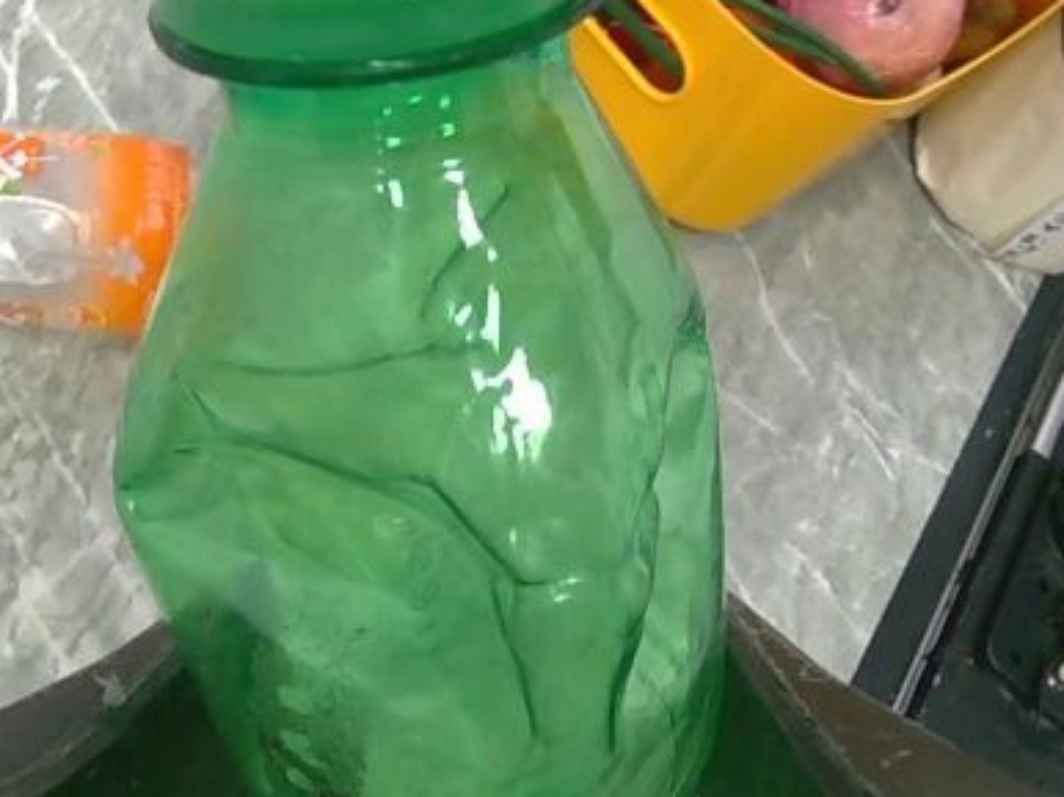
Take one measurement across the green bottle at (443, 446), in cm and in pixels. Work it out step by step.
Actual size ≈ 5.3 cm
Endpoints: (119, 449), (717, 444)
Size in the image = sqrt((717 - 119)^2 + (449 - 444)^2) = 598 px
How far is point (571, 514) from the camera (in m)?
0.08
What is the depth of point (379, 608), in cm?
8.3
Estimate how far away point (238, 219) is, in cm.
7.9
